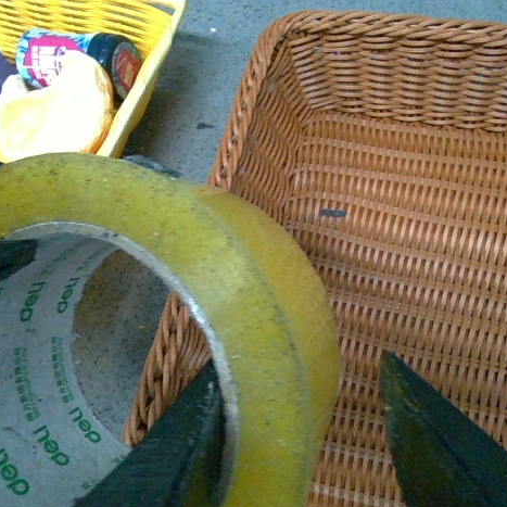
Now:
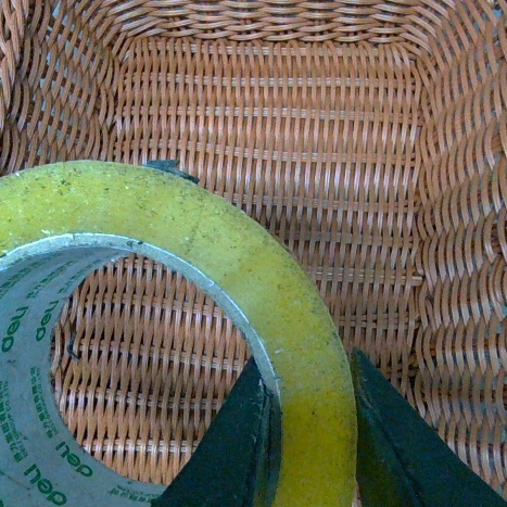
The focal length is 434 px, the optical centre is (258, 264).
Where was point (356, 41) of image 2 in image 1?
[503, 132]
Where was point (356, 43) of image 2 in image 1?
[503, 133]
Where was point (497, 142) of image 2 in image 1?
out of view
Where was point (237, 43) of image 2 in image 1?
[400, 123]
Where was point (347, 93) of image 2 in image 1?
[493, 174]
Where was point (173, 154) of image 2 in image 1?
[342, 207]
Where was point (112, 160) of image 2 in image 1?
[289, 204]
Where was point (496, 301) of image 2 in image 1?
out of view
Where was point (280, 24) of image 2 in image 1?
[439, 112]
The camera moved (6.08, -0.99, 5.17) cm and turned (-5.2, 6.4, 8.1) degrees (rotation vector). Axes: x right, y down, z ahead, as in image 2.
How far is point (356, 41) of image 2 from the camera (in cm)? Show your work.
Match in image 1: (503, 132)
Lens distortion: small
Corrected for the turn = (503, 132) rotated by (5.2, -6.4, -8.1) degrees = (427, 66)
Disparity in x = 427 - 356 = 71 px
Pixels from centre = 427 - 258 = 169 px
Depth = (focal length * move right - pixels from centre * move ahead) / disparity = (434 * 6.08 - 169 * 5.17) / 71 = (2638.72 - 873.73) / 71 = 1764.99 / 71 = 24.9 cm
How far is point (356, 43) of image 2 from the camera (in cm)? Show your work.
Match in image 1: (503, 133)
Lens distortion: small
Corrected for the turn = (503, 133) rotated by (5.2, -6.4, -8.1) degrees = (427, 67)
Disparity in x = 427 - 356 = 71 px
Pixels from centre = 427 - 258 = 169 px
Depth = (focal length * move right - pixels from centre * move ahead) / disparity = (434 * 6.08 - 169 * 5.17) / 71 = (2638.72 - 873.73) / 71 = 1764.99 / 71 = 24.9 cm
